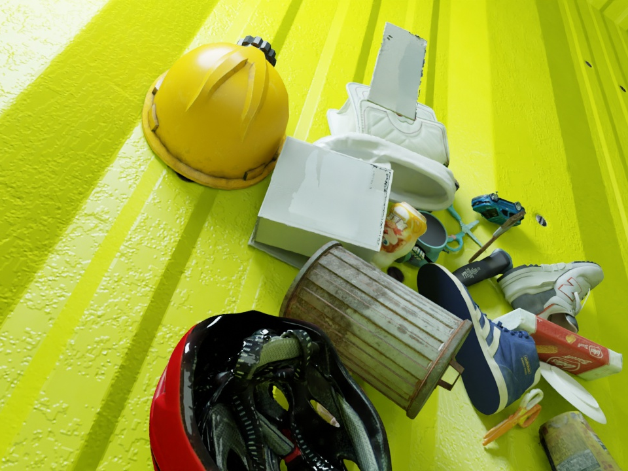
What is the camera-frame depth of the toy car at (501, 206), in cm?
113.6
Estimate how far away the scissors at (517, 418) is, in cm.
84.1
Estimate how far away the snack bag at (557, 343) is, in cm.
97.1
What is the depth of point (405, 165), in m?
0.907
